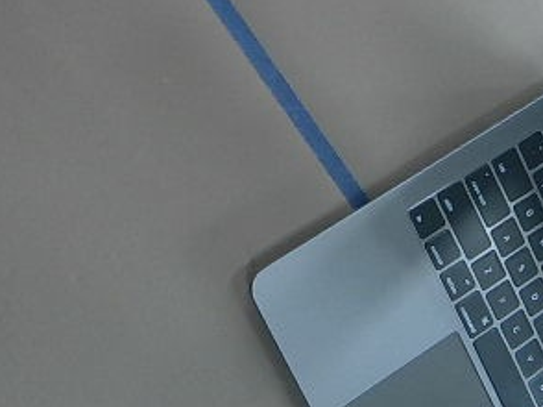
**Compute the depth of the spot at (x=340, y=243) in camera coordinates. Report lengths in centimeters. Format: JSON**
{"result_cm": 44.3}

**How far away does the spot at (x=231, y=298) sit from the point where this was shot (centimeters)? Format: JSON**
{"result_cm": 43.2}

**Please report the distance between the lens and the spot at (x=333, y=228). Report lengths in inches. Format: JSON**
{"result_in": 17.4}

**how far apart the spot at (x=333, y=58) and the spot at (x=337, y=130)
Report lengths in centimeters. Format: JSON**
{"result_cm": 3.7}

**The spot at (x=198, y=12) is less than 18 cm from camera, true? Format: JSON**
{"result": false}

